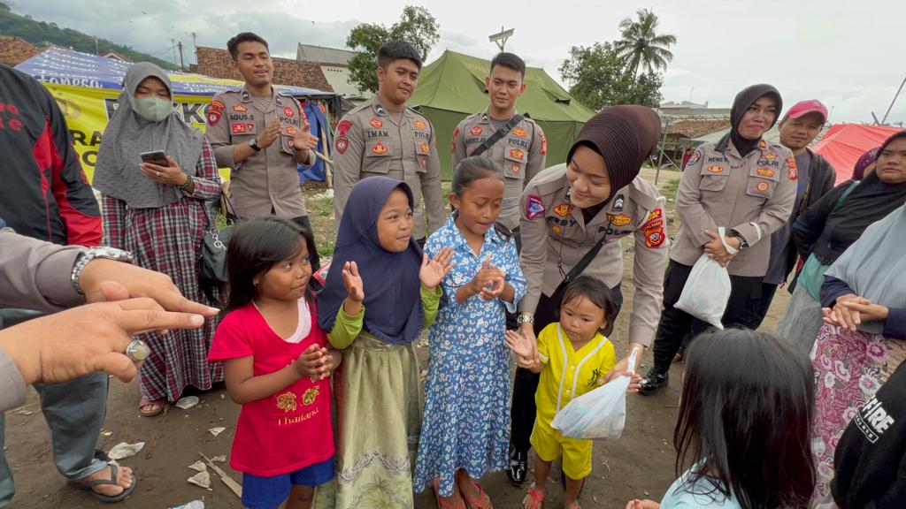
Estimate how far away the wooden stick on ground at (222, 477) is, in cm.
235.9
